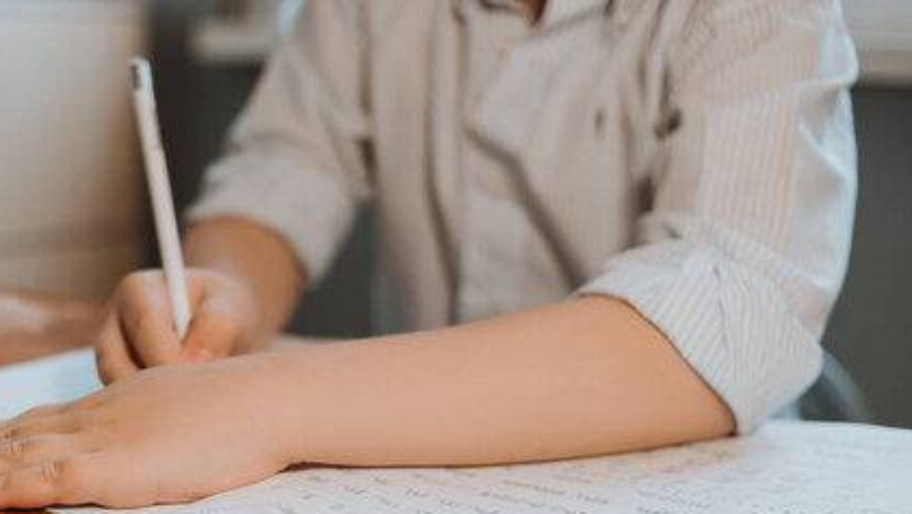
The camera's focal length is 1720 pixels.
How far is the white pencil near (161, 191) from where the picture was taken, in centimeters?
About 76 cm

The white pencil near (161, 191) less wide than 1.9 cm? (yes/no)
Yes

